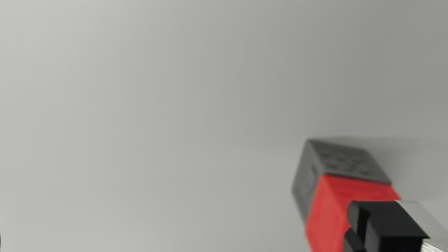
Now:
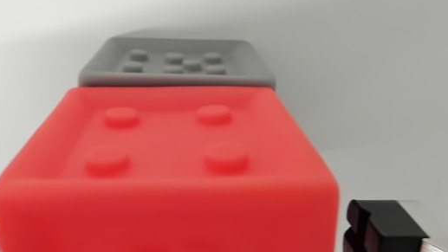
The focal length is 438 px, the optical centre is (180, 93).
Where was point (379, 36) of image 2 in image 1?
[421, 157]
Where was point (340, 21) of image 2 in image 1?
[406, 148]
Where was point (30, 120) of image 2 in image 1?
[260, 166]
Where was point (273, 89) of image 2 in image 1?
[388, 185]
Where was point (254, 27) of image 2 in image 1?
[369, 144]
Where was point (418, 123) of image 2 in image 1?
[429, 194]
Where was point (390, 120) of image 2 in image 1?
[417, 191]
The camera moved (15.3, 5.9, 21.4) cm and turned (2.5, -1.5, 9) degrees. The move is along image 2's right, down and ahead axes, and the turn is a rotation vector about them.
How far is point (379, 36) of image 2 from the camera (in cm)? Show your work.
Match in image 1: (421, 157)
Lens distortion: small
Corrected for the turn = (421, 157) rotated by (-2.5, 1.5, -9) degrees = (446, 137)
Shift in y = 137 - 36 = 101 px
Pixels from centre = 137 - 93 = 44 px
Depth = (focal length × move down - pixels from centre × move ahead) / shift = (438 × 5.9 - 44 × 21.4) / 101 = (2584.2 - 941.6) / 101 = 1642.6 / 101 = 16.3 cm
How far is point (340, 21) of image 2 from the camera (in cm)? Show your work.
Match in image 1: (406, 148)
Lens distortion: small
Corrected for the turn = (406, 148) rotated by (-2.5, 1.5, -9) degrees = (429, 131)
Shift in y = 131 - 21 = 110 px
Pixels from centre = 131 - 93 = 38 px
Depth = (focal length × move down - pixels from centre × move ahead) / shift = (438 × 5.9 - 38 × 21.4) / 110 = (2584.2 - 813.2) / 110 = 1771 / 110 = 16.1 cm
